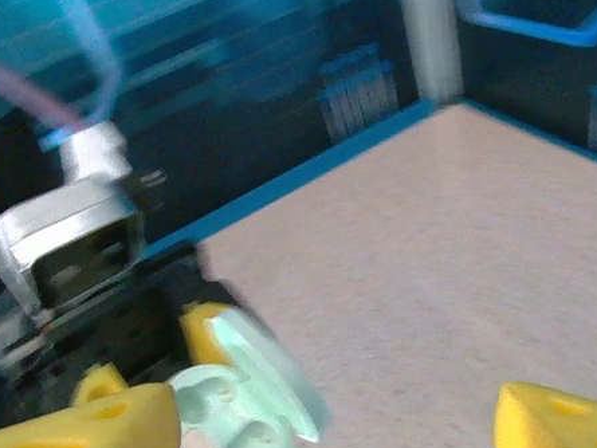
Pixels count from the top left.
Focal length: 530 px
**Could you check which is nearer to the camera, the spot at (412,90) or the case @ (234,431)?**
The case @ (234,431)

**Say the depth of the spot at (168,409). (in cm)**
Approx. 9.0 cm

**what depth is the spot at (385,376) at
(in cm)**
Approx. 52.6 cm

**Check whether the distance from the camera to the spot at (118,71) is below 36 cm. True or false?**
False

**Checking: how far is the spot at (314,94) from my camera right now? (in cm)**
Approx. 85.5 cm

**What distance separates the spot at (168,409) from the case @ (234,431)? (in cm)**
Approx. 11.7 cm

